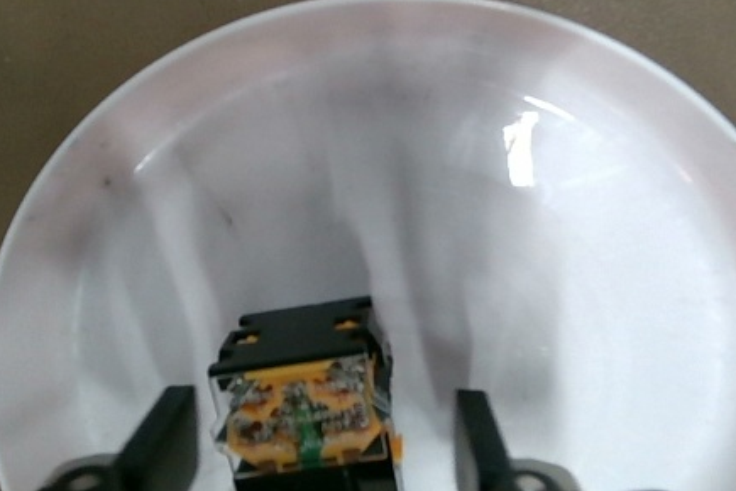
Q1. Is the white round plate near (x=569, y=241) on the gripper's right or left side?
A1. right

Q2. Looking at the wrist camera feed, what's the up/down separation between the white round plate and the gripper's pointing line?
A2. up: 49 millimeters

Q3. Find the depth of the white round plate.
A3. 145 millimeters

